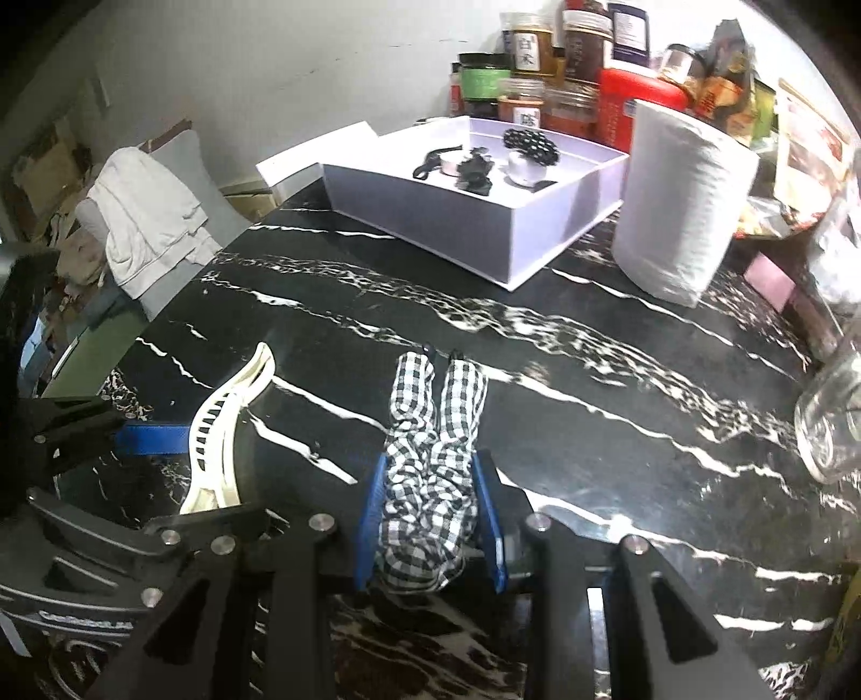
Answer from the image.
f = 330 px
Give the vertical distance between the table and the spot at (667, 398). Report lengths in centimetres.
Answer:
It's 0.0 cm up.
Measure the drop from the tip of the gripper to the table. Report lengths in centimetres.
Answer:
The drop is 1.6 cm.
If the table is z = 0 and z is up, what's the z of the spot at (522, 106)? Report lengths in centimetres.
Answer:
Its height is 8.4 cm.
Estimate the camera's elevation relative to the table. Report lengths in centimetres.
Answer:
It's 14.1 cm up.
